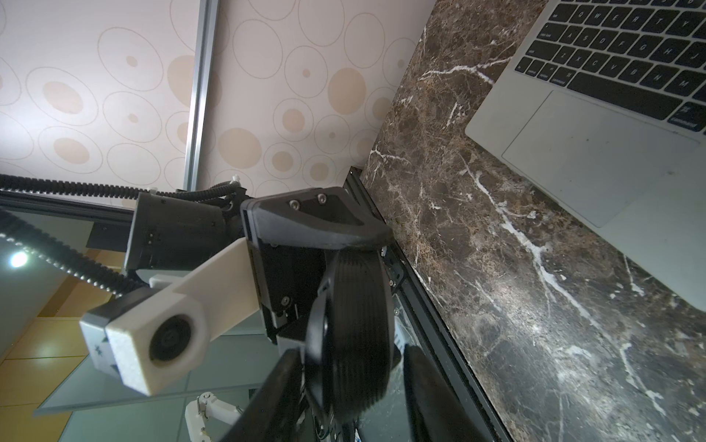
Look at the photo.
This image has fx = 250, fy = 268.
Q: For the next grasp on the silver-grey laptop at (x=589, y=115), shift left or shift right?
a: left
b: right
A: b: right
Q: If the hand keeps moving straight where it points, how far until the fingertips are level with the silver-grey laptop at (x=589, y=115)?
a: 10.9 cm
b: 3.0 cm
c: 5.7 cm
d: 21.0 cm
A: d: 21.0 cm
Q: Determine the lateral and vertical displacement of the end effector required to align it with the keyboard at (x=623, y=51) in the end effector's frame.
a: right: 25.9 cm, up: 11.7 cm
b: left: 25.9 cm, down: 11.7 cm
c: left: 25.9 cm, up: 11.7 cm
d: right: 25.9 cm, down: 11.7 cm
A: a: right: 25.9 cm, up: 11.7 cm
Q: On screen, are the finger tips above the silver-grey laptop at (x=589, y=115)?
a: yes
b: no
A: b: no
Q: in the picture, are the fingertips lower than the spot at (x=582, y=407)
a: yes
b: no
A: b: no
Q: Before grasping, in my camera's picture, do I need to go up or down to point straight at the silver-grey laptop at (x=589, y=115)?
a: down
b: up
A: b: up
